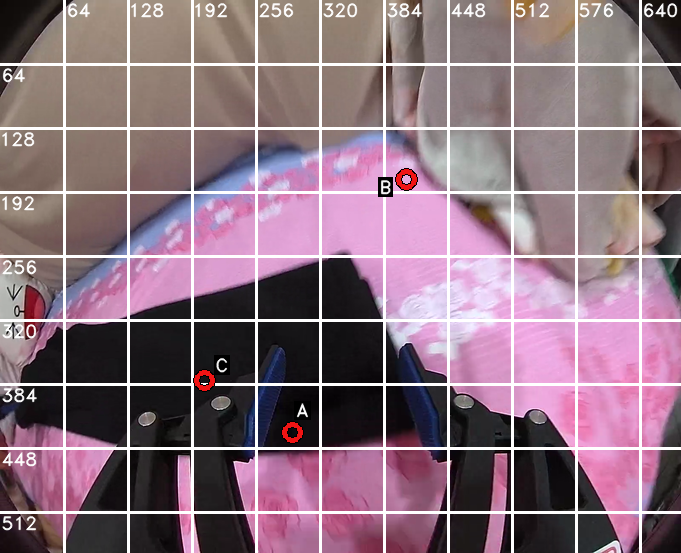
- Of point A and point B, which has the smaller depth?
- That's point A.
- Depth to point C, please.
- 18.1 cm.
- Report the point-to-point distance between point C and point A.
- Approximately 8.9 cm.
